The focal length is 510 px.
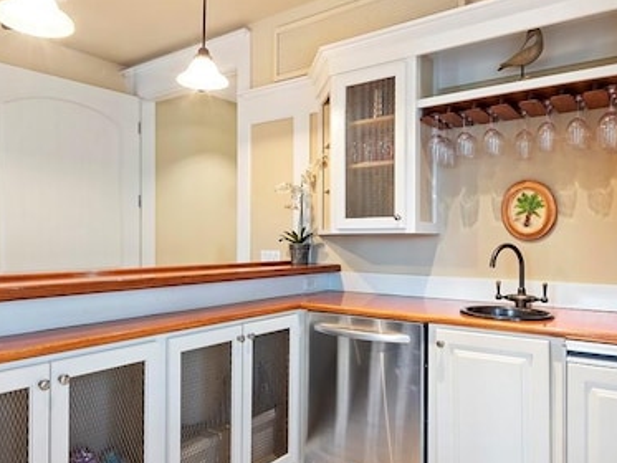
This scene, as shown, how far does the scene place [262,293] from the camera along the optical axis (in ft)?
8.74

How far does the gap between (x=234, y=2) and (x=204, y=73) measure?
109 centimetres

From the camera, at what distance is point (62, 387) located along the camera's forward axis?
1555 millimetres

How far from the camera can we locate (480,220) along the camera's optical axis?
265cm

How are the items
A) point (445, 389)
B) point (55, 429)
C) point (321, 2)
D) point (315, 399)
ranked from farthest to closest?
point (321, 2), point (315, 399), point (445, 389), point (55, 429)

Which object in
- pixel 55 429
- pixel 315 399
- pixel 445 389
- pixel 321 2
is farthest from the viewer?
pixel 321 2

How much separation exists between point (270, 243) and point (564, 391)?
6.86 feet

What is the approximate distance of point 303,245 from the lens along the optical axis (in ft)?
10.3

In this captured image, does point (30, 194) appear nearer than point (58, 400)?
No

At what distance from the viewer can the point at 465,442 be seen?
6.75ft

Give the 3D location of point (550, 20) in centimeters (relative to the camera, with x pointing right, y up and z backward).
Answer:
(103, 90, -215)

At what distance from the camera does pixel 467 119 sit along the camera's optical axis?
259 cm

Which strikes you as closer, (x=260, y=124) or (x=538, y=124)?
(x=538, y=124)

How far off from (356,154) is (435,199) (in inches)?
19.4

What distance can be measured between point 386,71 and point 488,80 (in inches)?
20.6

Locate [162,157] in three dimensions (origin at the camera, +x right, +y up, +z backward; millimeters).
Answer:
(-1281, 651, -4425)

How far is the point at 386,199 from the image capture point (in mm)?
2639

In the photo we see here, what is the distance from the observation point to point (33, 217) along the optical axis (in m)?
3.59

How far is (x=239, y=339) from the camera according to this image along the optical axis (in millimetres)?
2150

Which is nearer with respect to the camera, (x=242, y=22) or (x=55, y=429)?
(x=55, y=429)

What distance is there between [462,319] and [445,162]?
90 cm

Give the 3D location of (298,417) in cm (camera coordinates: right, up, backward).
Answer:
(-5, -91, -250)

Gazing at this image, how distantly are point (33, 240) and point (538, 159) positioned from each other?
3.30 m
